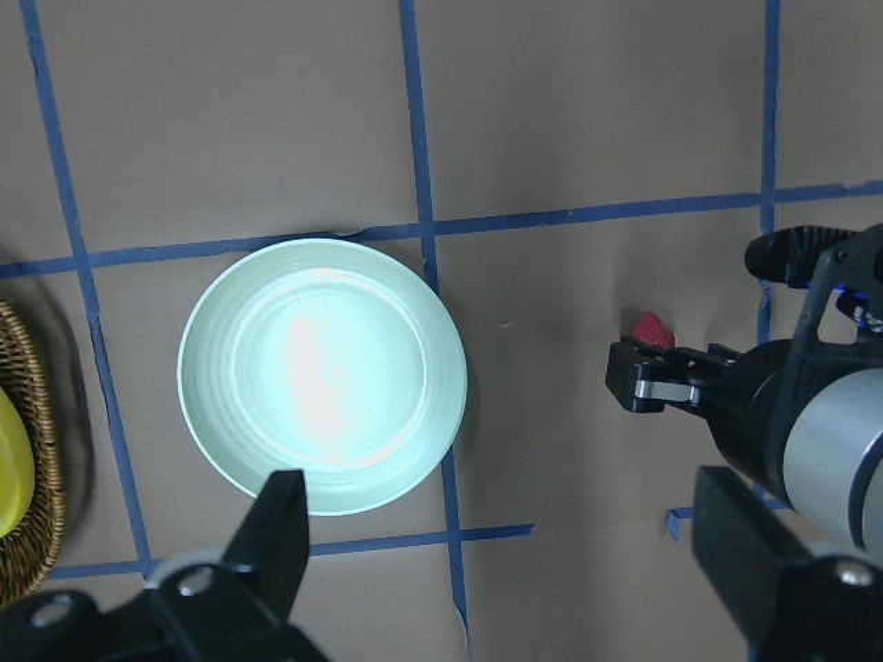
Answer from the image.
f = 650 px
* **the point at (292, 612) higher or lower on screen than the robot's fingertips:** Lower.
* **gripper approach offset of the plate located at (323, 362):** 29.6 cm.
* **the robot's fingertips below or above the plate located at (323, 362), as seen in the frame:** Below.
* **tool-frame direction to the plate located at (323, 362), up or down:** Down.
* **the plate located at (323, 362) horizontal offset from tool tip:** Left by 11.1 cm.
